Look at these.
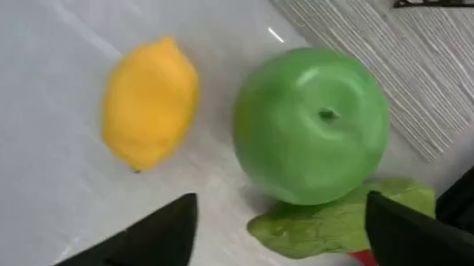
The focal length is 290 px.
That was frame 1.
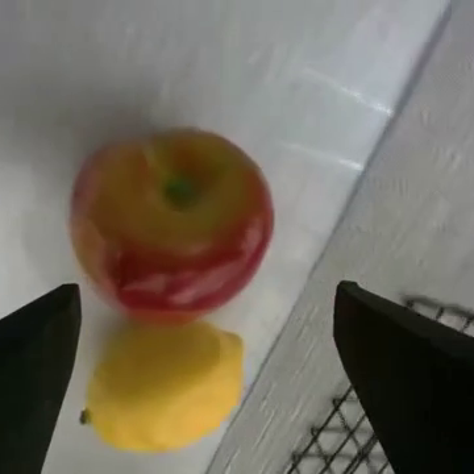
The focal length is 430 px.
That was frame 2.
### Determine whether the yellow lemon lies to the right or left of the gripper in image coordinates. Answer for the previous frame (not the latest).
Left

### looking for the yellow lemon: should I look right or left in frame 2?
Left

